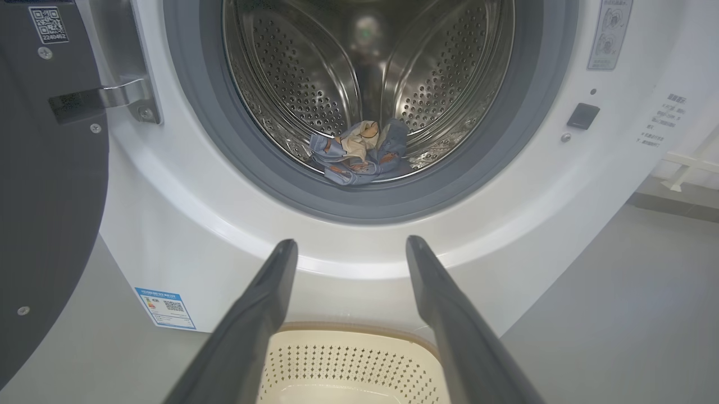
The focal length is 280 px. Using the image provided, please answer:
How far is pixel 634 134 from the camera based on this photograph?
231 mm

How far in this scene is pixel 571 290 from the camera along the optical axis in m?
0.686

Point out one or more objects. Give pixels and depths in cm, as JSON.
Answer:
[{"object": "white washing machine", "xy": [168, 235], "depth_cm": 30.3}, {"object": "cream basket", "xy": [348, 365], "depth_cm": 41.1}]

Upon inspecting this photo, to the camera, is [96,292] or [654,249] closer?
[96,292]

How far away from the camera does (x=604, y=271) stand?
766mm

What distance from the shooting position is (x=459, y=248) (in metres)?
0.327

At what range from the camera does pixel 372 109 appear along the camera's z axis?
1.750 ft

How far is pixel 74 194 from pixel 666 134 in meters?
0.469

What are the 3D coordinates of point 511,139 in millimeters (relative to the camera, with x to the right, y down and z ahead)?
(144, -51, 262)

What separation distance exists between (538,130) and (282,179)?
24.6 centimetres

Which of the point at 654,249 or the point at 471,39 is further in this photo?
the point at 654,249

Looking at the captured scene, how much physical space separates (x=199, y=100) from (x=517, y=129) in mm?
284

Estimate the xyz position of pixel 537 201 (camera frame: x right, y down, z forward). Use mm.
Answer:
(187, 9, 288)

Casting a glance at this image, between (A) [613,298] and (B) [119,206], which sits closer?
(B) [119,206]

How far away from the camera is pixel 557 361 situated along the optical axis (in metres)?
0.524

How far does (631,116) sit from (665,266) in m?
1.024

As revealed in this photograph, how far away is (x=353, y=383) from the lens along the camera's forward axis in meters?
0.429

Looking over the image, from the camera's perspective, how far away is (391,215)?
30.7 cm
